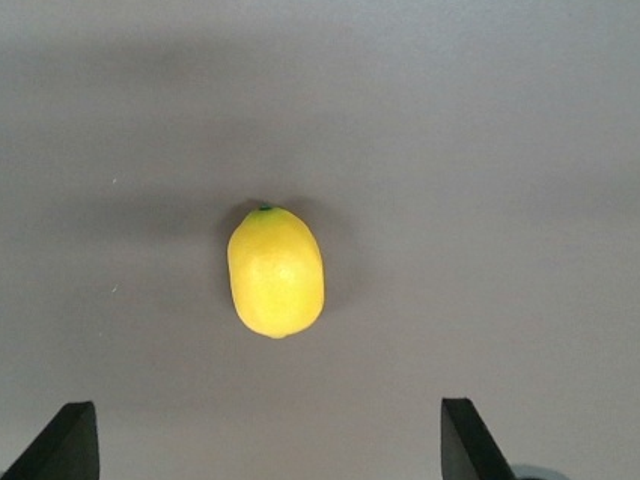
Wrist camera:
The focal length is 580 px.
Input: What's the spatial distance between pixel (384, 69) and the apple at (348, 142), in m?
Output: I don't see any apple in this image.
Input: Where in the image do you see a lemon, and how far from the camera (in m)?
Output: (276, 273), 0.363 metres
